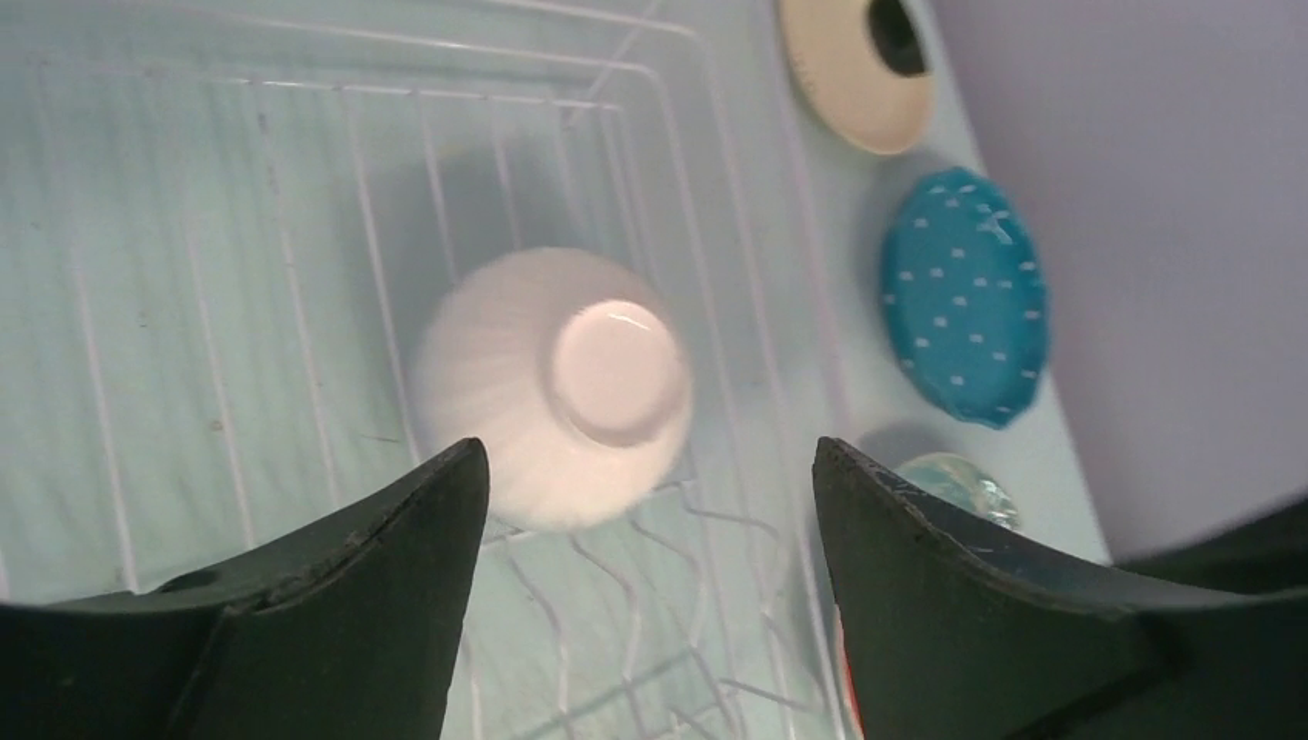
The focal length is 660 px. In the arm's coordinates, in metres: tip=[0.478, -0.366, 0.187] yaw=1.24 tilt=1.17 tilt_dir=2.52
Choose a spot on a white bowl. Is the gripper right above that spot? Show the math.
White bowl: at (551, 369)
Going straight down, the gripper lands at: (505, 468)
Gap right in the picture ≈ 0.008 m
Gap up in the picture ≈ 0.031 m
Picture right, in the arm's axes = (cos(yaw), sin(yaw)) = (cos(1.24), sin(1.24)) = (0.325, 0.946)
Picture up, in the arm's axes = (-sin(yaw), cos(yaw)) = (-0.946, 0.325)
Move = gap right × picture right + gap up × picture up = 0.008 × (0.325, 0.946) + 0.031 × (-0.946, 0.325) = (-0.027, 0.018) m
New position = tip + move = (0.478, -0.366) + (-0.027, 0.018) = (0.451, -0.348) m
Length of the move = √((-0.027)² + 0.018²) = 0.032 m
Lined up (within 0.02 m)? 0.032 ≥ 0.02, so no
